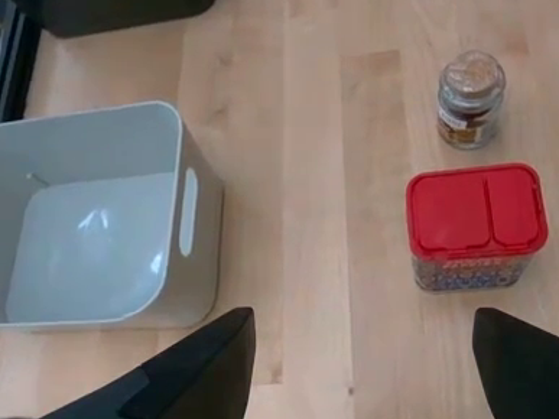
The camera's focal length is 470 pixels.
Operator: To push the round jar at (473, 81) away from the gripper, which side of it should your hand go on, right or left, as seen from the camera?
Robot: Left
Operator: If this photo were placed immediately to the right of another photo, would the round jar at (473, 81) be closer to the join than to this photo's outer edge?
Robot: No
